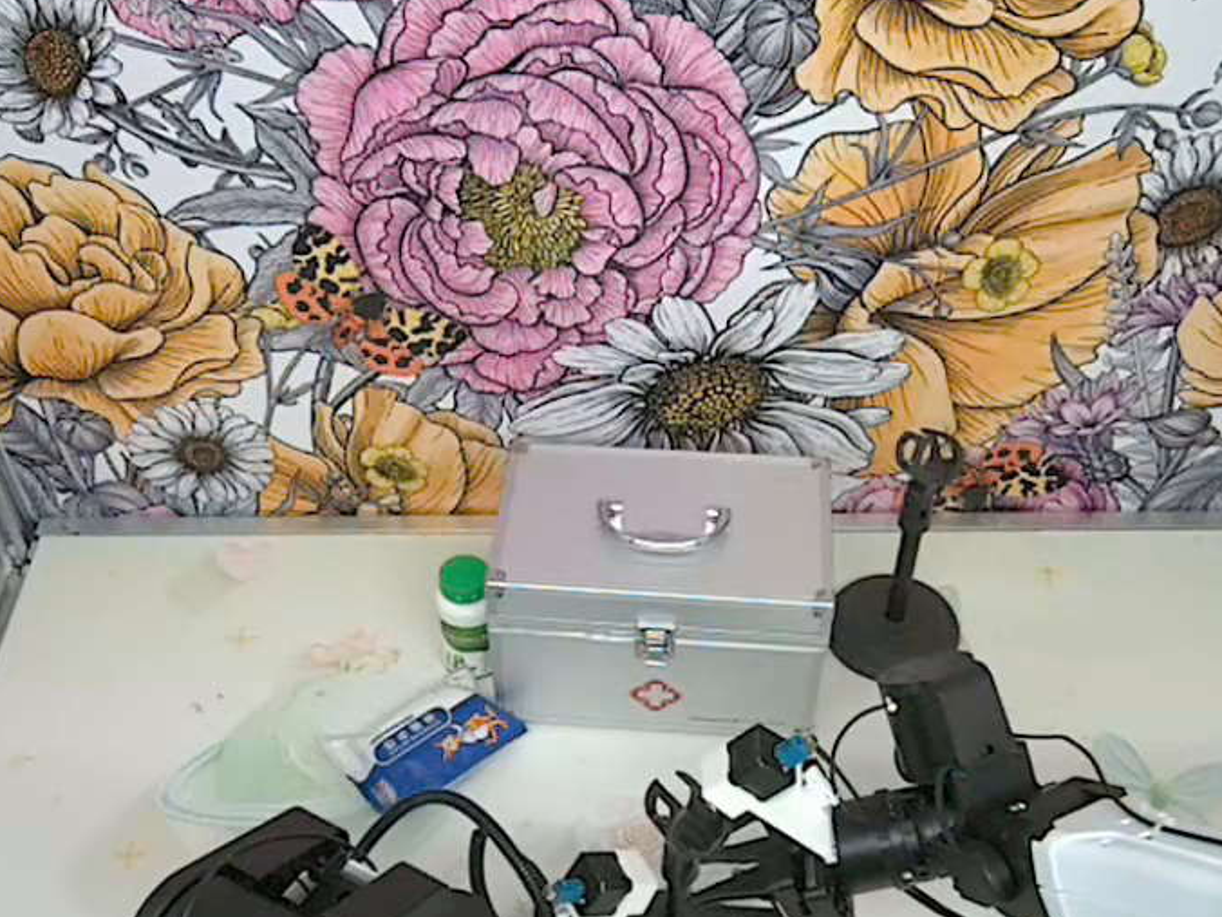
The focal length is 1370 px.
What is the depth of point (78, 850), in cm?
103.7
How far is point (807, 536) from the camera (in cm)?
101.9
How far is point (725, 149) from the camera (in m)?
0.999
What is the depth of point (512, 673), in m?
1.072
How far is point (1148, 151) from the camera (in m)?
1.000
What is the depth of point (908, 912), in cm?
83.4
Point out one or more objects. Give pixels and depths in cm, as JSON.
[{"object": "black round stand base", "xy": [861, 626], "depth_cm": 115.7}, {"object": "blue snack packet", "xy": [423, 756], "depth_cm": 104.2}, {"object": "green capped white bottle", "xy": [460, 597], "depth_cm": 105.6}, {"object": "clear plastic bag", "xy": [293, 756], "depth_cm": 107.6}]
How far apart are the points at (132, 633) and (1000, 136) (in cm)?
79.4
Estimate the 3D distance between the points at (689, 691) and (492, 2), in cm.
50.4
